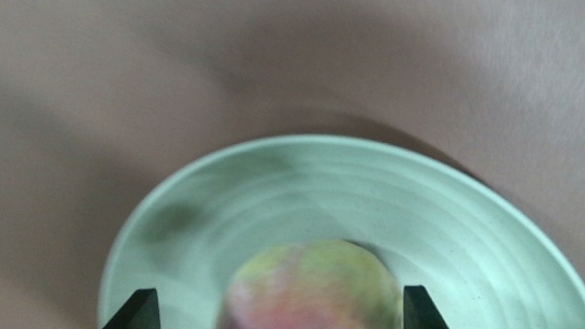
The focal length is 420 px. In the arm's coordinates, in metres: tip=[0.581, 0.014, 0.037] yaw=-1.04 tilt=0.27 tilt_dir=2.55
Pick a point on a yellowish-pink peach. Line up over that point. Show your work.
Yellowish-pink peach: at (314, 319)
Going straight down, the gripper lands at: (282, 300)
Offset right in the image: about 0.014 m
Offset up in the image: about -0.001 m
Image right, in the arm's axes = (cos(yaw), sin(yaw)) = (cos(-1.04), sin(-1.04)) = (0.506, -0.862)
Image up, in the arm's axes = (-sin(yaw), cos(yaw)) = (0.862, 0.506)
Move = offset right * image right + offset up * image up = 0.014 * (0.506, -0.862) + (-0.001) * (0.862, 0.506) = (0.006, -0.013) m
New position = tip + move = (0.581, 0.014) + (0.006, -0.013) = (0.587, 0.001) m
Distance to move = sqrt(0.006^2 + (-0.013)^2) = 0.014 m
Lined up before the move (within 0.02 m)? 0.014 < 0.02, so yes
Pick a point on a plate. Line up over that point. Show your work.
Plate: at (446, 211)
Going straight down, the gripper lands at: (282, 300)
Offset right in the image: about 0.062 m
Offset up in the image: about 0.029 m
Image right, in the arm's axes = (cos(yaw), sin(yaw)) = (cos(-1.04), sin(-1.04)) = (0.506, -0.862)
Image up, in the arm's axes = (-sin(yaw), cos(yaw)) = (0.862, 0.506)
Move = offset right * image right + offset up * image up = 0.062 * (0.506, -0.862) + 0.029 * (0.862, 0.506) = (0.056, -0.039) m
New position = tip + move = (0.581, 0.014) + (0.056, -0.039) = (0.637, -0.025) m
Distance to move = sqrt(0.056^2 + (-0.039)^2) = 0.068 m
Lined up before the move (within 0.02 m)? 0.068 >= 0.02, so no
